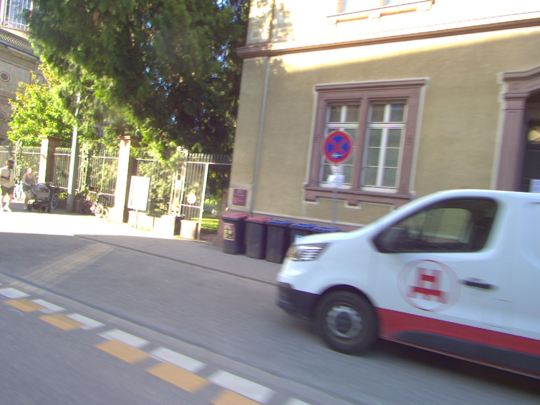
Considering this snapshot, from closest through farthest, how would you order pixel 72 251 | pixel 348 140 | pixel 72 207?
pixel 348 140, pixel 72 251, pixel 72 207

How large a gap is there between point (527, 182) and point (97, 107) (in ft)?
44.2

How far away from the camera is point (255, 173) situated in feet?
32.3

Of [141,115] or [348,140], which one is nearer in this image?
[348,140]

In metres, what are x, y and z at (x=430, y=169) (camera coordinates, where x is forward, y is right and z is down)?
(7.84, 3.70, -0.74)

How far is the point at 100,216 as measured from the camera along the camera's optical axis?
530 inches

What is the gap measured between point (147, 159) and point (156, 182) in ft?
3.10

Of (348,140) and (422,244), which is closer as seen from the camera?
(422,244)

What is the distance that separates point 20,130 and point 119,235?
12614 mm

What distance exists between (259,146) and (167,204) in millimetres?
4242

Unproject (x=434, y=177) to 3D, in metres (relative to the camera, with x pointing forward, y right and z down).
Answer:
(7.78, 3.77, -0.54)

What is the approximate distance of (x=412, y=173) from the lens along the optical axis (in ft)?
26.2

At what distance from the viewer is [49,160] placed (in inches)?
606

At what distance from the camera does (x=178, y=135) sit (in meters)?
11.9

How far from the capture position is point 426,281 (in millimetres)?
3436

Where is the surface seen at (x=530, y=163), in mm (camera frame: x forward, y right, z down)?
(7731, 5869, -833)

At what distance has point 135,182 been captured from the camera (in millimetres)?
11970

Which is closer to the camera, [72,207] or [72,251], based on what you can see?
[72,251]

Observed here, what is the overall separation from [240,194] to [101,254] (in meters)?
4.08

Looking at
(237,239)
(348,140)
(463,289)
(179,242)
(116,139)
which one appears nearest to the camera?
(463,289)

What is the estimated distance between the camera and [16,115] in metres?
19.9

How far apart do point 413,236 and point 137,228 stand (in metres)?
10.6

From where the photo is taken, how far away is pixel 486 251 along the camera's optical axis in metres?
3.22
